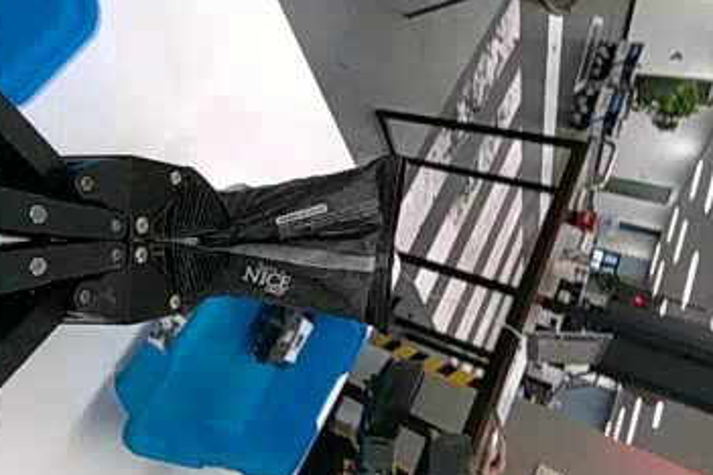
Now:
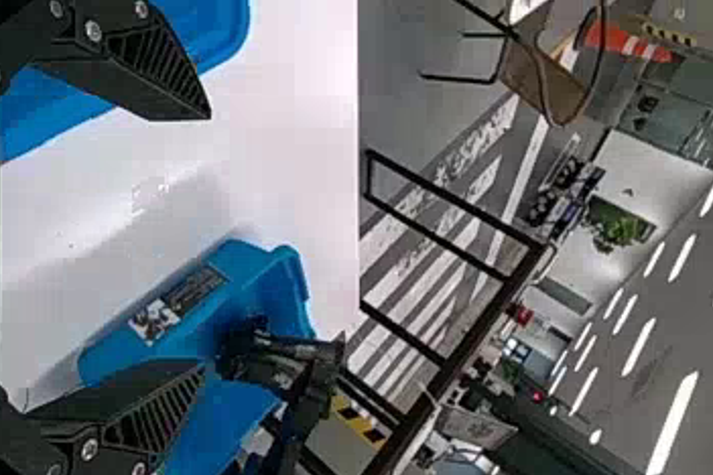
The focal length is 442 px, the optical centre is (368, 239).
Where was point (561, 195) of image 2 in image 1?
[602, 87]
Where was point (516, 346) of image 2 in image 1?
[604, 256]
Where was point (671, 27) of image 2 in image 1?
out of view
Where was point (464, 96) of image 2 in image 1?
[458, 21]
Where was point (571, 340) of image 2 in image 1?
[661, 232]
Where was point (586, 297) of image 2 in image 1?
[663, 184]
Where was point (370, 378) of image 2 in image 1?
[461, 332]
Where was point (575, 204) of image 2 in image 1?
[620, 90]
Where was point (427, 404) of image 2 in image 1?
[511, 338]
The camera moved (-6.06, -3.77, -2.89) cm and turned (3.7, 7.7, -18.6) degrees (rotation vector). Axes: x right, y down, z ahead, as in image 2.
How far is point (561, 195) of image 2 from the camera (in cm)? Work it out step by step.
In image 1: (602, 87)
Lens distortion: small
Corrected for the turn = (602, 87) rotated by (-3.7, -7.7, 18.6) degrees = (557, 193)
Shift in x = 557 − 561 = -4 px, too small to triangulate
Depth by eye ≈ 779.1 cm
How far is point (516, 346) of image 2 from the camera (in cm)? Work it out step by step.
In image 1: (604, 256)
Lens distortion: small
Corrected for the turn = (604, 256) rotated by (-3.7, -7.7, 18.6) degrees = (514, 344)
Shift in x = 514 − 516 = -2 px, too small to triangulate
Depth by eye ≈ 878.6 cm
